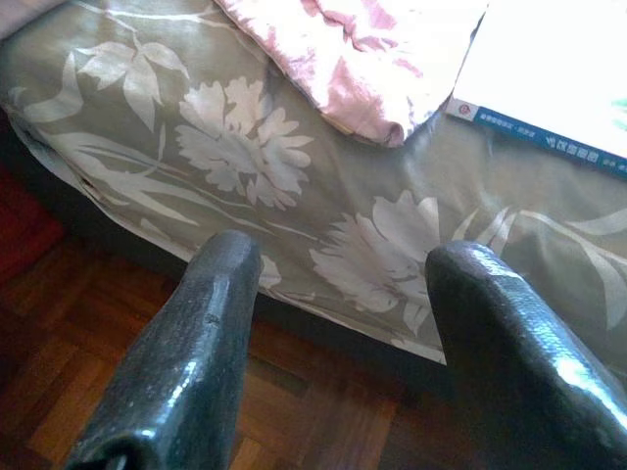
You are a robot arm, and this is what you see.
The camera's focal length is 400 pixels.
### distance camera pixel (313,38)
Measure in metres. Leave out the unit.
0.248

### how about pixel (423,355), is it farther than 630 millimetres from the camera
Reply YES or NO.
NO

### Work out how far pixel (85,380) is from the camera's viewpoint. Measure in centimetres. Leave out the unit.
55.7

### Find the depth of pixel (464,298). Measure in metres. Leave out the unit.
0.082

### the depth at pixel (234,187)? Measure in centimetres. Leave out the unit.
30.9

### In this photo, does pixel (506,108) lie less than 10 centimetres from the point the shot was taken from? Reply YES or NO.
NO

